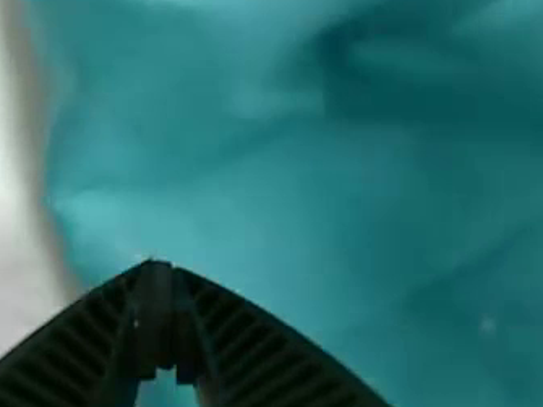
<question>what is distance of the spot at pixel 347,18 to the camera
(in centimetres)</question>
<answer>Around 16.7 cm</answer>
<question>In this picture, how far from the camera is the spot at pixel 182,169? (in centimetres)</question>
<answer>Around 16.1 cm</answer>
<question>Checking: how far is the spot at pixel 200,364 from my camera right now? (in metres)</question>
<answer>Around 0.108 m</answer>
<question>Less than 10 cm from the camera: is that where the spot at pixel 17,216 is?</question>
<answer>No</answer>
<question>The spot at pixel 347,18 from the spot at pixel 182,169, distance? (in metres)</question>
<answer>Around 0.051 m</answer>
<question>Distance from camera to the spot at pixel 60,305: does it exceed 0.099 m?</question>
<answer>Yes</answer>
